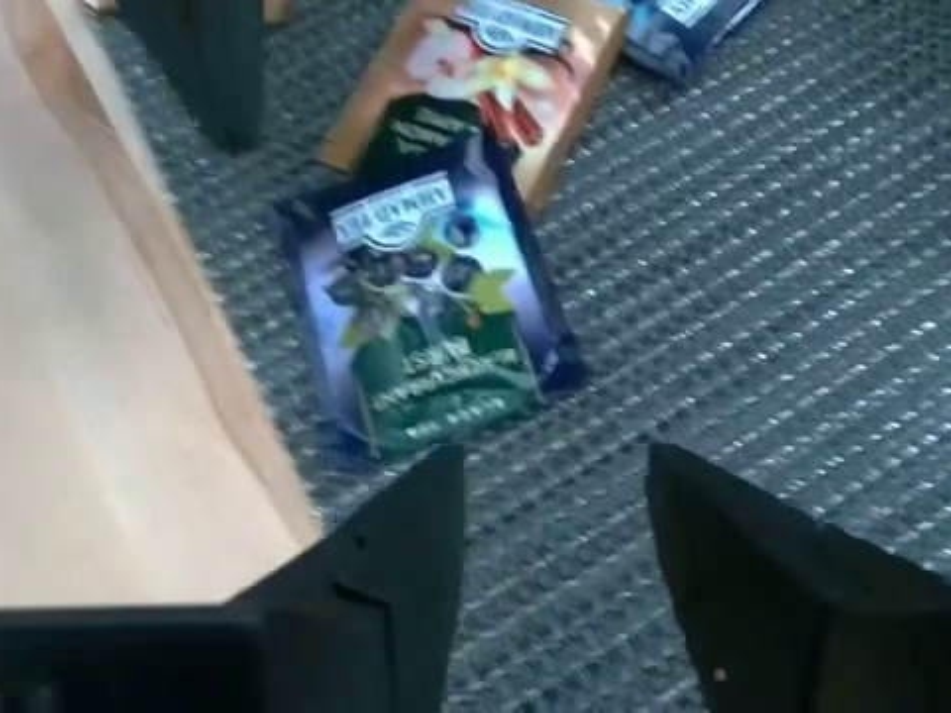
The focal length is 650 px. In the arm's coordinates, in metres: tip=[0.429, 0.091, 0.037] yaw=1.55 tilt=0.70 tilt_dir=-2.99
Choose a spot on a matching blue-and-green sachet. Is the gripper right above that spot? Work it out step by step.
Matching blue-and-green sachet: pixel (426, 323)
Going straight down, the gripper lands at: (578, 496)
Gap right in the image ≈ -0.037 m
Gap up in the image ≈ 0.043 m
Image right, in the arm's axes = (cos(yaw), sin(yaw)) = (cos(1.55), sin(1.55)) = (0.021, 1.000)
Image up, in the arm's axes = (-sin(yaw), cos(yaw)) = (-1.000, 0.021)
Move = gap right × image right + gap up × image up = -0.037 × (0.021, 1.000) + 0.043 × (-1.000, 0.021) = (-0.044, -0.036) m
New position = tip + move = (0.429, 0.091) + (-0.044, -0.036) = (0.385, 0.055) m
Distance to move = √((-0.044)² + (-0.036)²) = 0.057 m
Lined up (within 0.02 m)? 0.057 ≥ 0.02, so no
